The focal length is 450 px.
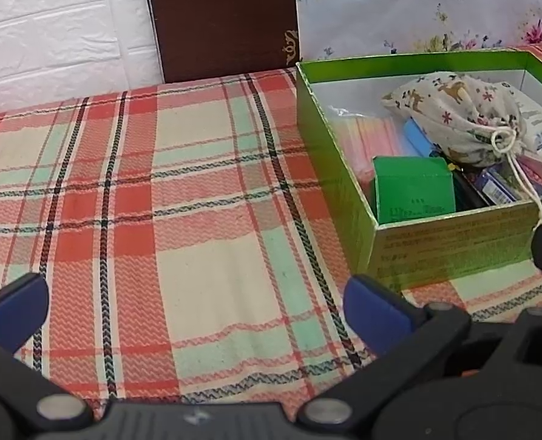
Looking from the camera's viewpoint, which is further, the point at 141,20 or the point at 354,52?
the point at 354,52

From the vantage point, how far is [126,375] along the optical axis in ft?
0.84

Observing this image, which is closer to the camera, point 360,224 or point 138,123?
point 360,224

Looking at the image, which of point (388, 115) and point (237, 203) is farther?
point (388, 115)

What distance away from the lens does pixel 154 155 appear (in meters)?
0.41

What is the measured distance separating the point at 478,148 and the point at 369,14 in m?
0.30

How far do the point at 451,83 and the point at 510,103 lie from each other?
0.05 m

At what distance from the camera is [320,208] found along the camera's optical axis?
356 millimetres

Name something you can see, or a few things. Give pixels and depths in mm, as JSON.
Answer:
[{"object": "plaid tablecloth", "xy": [115, 206], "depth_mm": 363}, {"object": "small green carton", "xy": [416, 191], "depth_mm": 300}, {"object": "green cardboard box", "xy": [449, 248], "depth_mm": 273}, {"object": "patterned drawstring pouch", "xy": [458, 115], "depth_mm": 314}]

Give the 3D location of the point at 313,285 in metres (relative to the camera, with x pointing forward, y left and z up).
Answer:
(0.302, -0.029, -0.044)

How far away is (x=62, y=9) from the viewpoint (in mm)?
449

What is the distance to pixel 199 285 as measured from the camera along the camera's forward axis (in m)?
0.30

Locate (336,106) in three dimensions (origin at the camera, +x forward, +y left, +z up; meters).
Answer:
(0.412, -0.063, 0.104)

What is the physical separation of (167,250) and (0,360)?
26.8 cm

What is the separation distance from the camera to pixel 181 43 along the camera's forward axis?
1.651 feet

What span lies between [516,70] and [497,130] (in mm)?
219

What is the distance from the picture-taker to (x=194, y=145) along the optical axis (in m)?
0.42

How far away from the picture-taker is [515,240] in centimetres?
28.5
